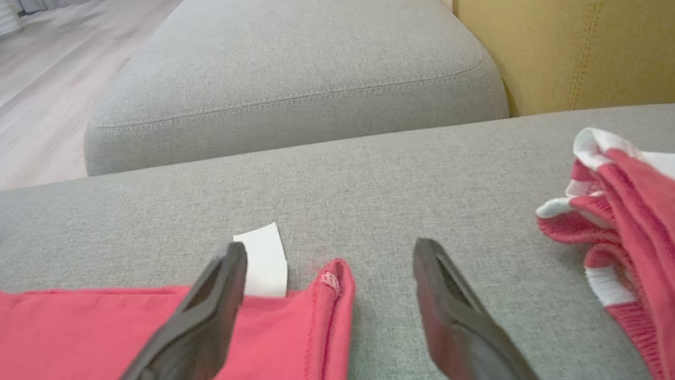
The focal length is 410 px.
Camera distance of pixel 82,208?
Somewhere near 0.286 metres.

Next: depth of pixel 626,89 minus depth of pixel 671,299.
Something like 0.322 metres.

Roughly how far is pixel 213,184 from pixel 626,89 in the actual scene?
Straight line: 0.428 metres.

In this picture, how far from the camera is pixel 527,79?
Its depth is about 0.515 metres.

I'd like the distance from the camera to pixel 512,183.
0.248 metres, roughly.

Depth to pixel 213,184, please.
Approximately 0.290 metres.

